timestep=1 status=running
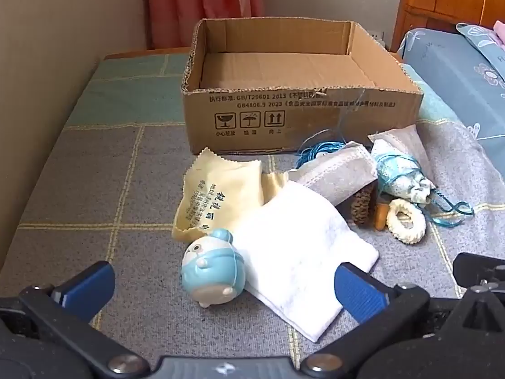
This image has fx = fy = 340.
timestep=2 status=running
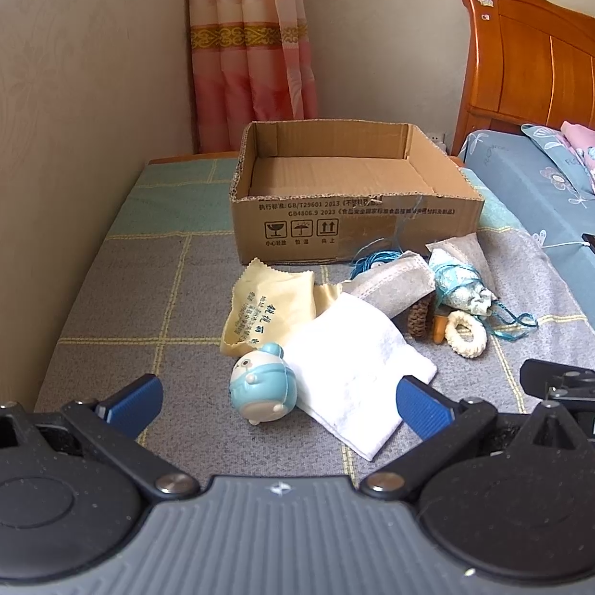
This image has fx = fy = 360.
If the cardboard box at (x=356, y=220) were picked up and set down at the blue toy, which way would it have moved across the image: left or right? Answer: left
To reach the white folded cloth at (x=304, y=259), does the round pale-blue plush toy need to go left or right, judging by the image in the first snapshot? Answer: right
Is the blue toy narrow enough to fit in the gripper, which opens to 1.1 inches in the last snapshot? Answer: no
